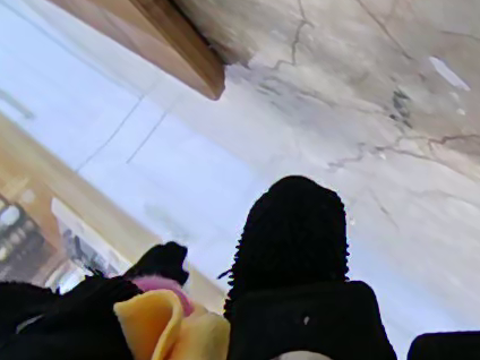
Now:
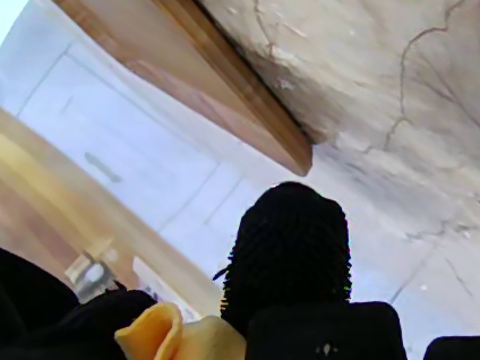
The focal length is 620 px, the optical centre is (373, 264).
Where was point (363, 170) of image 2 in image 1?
[277, 91]
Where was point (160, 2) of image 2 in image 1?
out of view
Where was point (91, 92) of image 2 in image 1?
out of view
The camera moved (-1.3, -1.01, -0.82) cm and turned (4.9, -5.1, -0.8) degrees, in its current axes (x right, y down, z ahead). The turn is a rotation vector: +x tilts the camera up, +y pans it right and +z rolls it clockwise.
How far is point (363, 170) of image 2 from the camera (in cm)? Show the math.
In image 1: (277, 91)
Lens distortion: small
Without the rotation = (277, 91) rotated by (-4.9, 5.1, 0.8) degrees = (336, 147)
Shift in x = 336 − 363 = -27 px
Pixels from centre = 336 − 373 = -37 px
Depth = (focal length × move right − pixels from centre × move ahead) ÷ shift = (620 × (-1.3) − (-37) × (-0.82)) ÷ (-27) = (-806 − 30.34) ÷ (-27) = -836.34 ÷ (-27) = 31.0 cm
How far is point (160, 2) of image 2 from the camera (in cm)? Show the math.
In image 1: out of view, so can't triangulate
Depth by eye ≈ 24.5 cm
